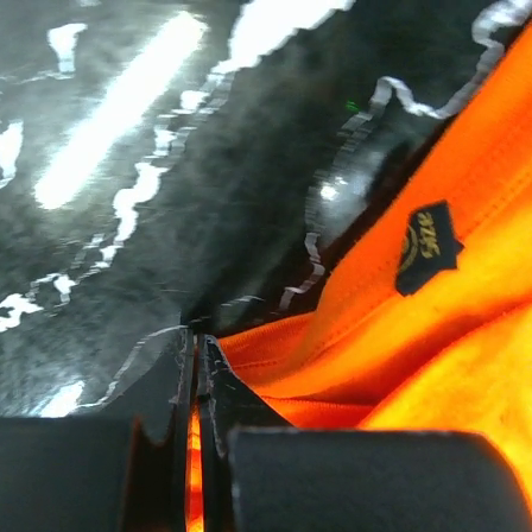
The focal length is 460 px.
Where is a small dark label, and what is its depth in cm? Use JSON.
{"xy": [432, 248], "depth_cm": 11.4}
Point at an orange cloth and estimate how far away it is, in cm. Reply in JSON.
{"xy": [477, 353], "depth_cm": 12.7}
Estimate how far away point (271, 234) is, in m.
0.135
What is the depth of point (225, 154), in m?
0.126
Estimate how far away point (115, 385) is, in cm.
17.0
